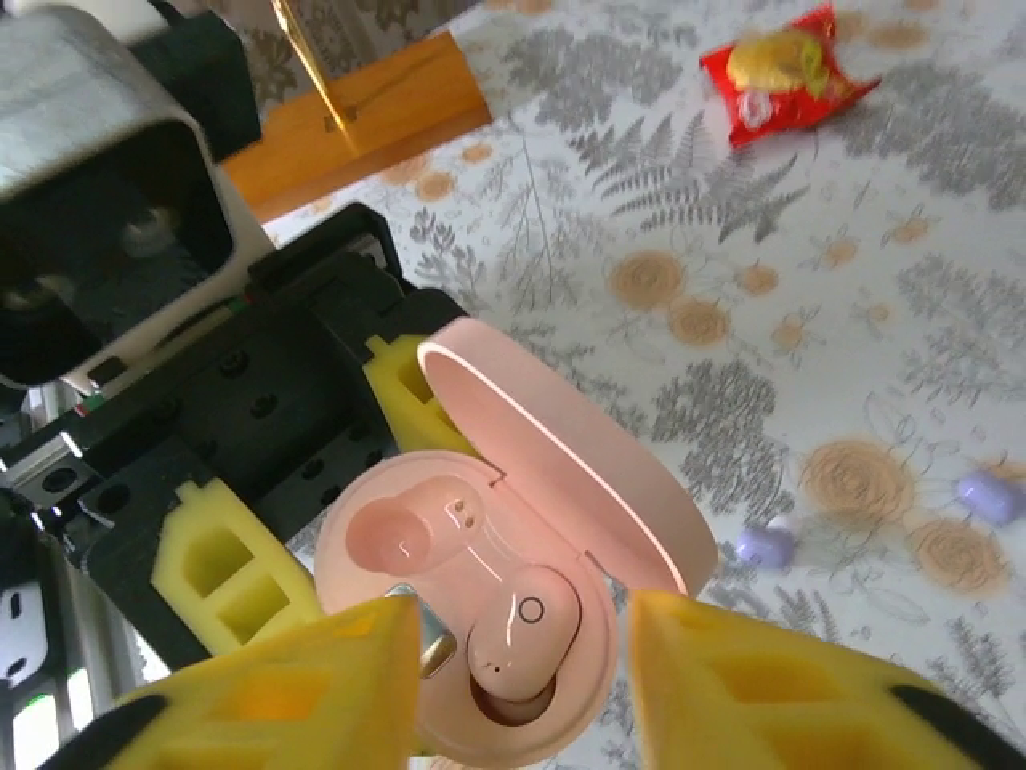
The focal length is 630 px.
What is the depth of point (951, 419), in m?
0.261
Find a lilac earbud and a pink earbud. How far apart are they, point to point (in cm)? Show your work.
Lilac earbud: at (991, 498), depth ≈ 23.0 cm
Pink earbud: at (521, 637), depth ≈ 9.9 cm
Difference in the image plane ≈ 17.5 cm
Depth difference = 23.0 − 9.9 = 13.1 cm
Total distance = √(difference in the image plane² + depth difference²) = √(17.5² + 13.1²) = 21.9 cm
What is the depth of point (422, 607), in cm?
10.4
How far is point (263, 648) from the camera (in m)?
0.073
